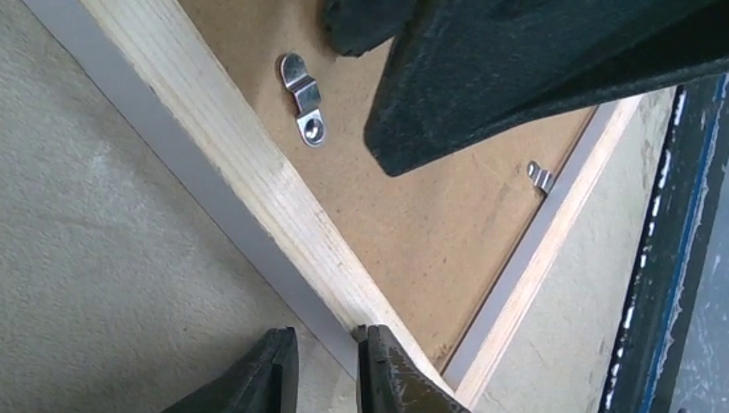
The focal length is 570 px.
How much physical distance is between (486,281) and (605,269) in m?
0.138

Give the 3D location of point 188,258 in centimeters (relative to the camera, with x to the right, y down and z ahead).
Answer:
(-4.1, 1.2, 13.1)

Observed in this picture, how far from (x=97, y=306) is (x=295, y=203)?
4.7 centimetres

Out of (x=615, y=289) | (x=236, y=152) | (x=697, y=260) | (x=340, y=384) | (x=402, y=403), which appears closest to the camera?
(x=402, y=403)

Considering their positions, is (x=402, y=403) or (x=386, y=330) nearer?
(x=402, y=403)

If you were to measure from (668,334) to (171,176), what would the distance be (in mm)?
366

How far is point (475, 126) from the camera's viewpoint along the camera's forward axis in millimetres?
107

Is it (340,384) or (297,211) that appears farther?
(340,384)

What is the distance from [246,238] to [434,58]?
0.063 m

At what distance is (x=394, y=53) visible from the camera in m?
0.100

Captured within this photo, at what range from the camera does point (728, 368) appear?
51.9cm

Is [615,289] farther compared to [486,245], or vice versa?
[615,289]

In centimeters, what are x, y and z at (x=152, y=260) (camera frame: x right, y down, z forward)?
(-4.7, 1.2, 12.5)

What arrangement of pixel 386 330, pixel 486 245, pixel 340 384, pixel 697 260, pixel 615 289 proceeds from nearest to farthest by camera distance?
pixel 386 330
pixel 340 384
pixel 486 245
pixel 615 289
pixel 697 260

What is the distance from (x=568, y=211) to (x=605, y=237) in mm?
94

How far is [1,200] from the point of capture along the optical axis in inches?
4.07

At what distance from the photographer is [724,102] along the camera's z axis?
0.411 meters

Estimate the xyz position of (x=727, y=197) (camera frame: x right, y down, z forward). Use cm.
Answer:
(28.4, -0.6, 44.6)

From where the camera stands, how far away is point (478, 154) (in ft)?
0.641

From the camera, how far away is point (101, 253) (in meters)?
0.117

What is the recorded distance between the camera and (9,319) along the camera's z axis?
105 millimetres

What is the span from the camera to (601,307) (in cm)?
31.3

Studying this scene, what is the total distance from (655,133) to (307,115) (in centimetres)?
27.8
